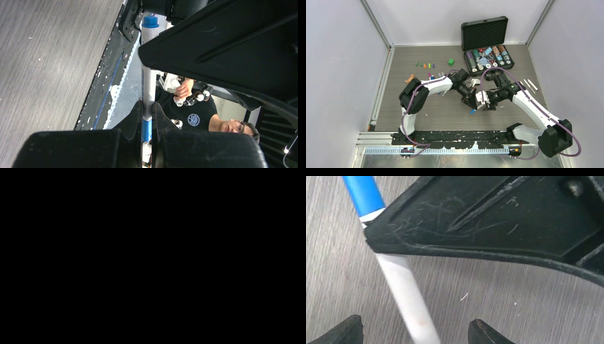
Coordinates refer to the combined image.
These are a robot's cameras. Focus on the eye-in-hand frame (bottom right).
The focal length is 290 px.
Q1. Tell me the distance from the viewpoint to the long blue pen cap near [355, 176]. Report lengths in m.
A1. about 0.120 m

Q2. From where this photo was taken, how far away is point [571, 208], in m?
A2. about 0.115 m

Q3. please estimate depth for the white-barrelled pen near [407, 293]
Report lengths in m.
A3. about 0.134 m

Q4. Camera distance of point [436, 319], in m?
A4. about 0.261 m

